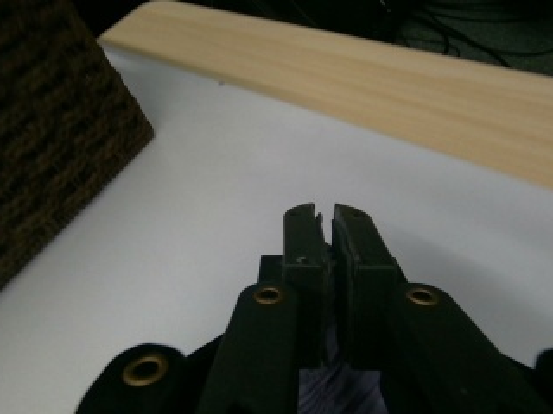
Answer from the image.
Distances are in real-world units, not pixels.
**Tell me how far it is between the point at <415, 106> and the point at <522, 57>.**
I'd say 1.198m.

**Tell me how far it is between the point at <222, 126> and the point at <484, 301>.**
I'd say 0.162m.

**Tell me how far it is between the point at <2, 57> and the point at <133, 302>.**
I'd say 0.115m.

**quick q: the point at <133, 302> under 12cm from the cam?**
Nope

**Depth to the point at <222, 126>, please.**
Depth: 0.223m.

